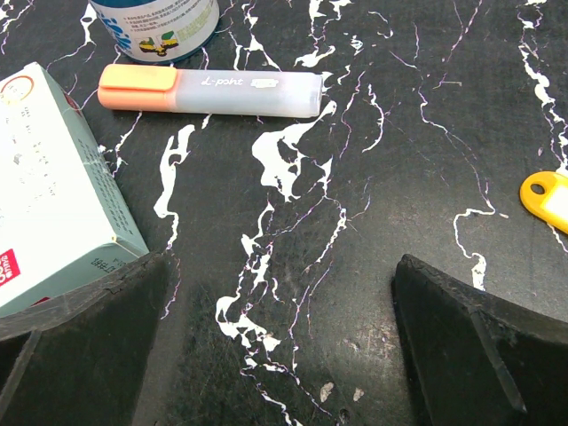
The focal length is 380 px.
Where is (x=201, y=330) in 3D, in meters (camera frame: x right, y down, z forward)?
(-0.034, 0.048, 0.157)

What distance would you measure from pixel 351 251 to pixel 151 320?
3.24 inches

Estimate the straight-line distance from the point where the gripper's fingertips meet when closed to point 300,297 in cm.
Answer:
1.9

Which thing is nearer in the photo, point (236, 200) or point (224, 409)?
point (224, 409)

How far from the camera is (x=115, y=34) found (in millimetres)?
205

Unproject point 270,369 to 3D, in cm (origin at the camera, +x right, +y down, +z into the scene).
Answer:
(-0.5, 6.0, 14.7)

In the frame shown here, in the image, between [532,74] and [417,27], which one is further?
[417,27]

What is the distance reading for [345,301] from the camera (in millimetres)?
154

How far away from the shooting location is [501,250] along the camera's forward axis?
0.153 m

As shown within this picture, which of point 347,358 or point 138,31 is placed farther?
point 138,31

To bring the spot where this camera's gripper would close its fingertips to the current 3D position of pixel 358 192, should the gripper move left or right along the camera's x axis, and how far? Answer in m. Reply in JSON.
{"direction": "right", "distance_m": 0.035}

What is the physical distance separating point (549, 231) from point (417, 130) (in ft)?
0.230

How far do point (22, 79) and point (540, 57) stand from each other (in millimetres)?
254

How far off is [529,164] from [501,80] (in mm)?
48

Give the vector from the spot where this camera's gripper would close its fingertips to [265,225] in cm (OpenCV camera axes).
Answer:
(-0.7, -1.3, 2.2)

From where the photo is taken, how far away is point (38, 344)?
0.237 ft

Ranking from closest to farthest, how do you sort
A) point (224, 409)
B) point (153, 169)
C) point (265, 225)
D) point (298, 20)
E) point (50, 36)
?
point (224, 409) < point (265, 225) < point (153, 169) < point (298, 20) < point (50, 36)

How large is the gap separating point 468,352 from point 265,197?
4.29 inches

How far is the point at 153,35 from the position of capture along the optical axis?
0.201 m

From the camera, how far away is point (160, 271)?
0.142 meters

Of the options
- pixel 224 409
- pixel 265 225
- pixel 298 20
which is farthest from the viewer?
pixel 298 20

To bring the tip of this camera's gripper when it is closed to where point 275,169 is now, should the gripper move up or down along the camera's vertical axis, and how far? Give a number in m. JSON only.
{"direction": "up", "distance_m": 0.040}

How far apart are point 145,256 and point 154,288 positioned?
0.013m

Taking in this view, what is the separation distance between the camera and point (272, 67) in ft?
0.683

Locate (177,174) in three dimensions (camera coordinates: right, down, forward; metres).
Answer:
(-0.052, -0.019, 0.189)

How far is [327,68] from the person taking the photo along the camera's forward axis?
0.203m

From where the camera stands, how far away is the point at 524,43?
193 mm
